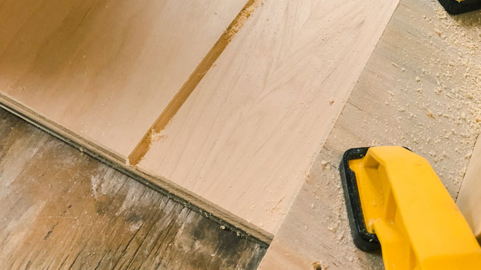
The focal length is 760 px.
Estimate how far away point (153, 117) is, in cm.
45.1
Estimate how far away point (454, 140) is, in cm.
44.1
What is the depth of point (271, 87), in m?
0.474
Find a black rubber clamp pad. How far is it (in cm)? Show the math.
Pixel: (355, 202)
Endpoints: (347, 150), (364, 251)
Apparent size = √((364 - 347)² + (251 - 150)²) = 102 px
Actual size ≈ 5.6 cm
Depth = focal length · actual size / apparent size = 760 · 5.6 / 102 = 41.7 cm
